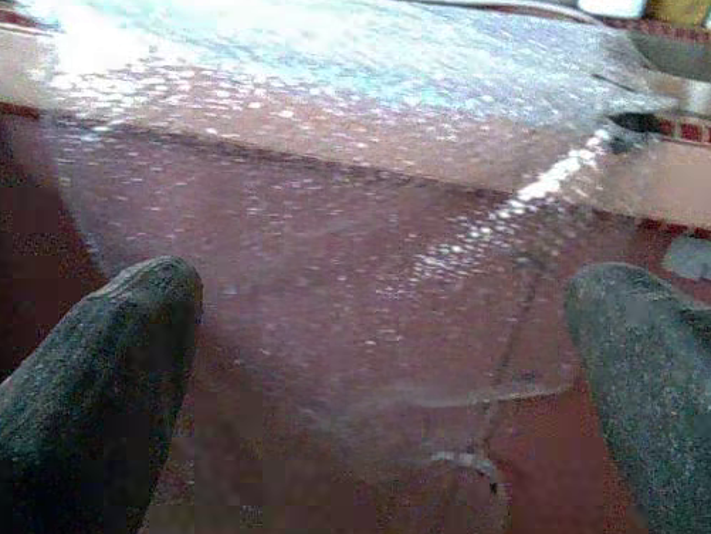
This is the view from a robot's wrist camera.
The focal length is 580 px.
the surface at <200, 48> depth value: 0.401 m
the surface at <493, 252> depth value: 0.468 m
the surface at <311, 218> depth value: 0.475 m
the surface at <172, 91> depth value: 0.416 m
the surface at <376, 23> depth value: 0.459 m
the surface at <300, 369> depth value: 0.578 m
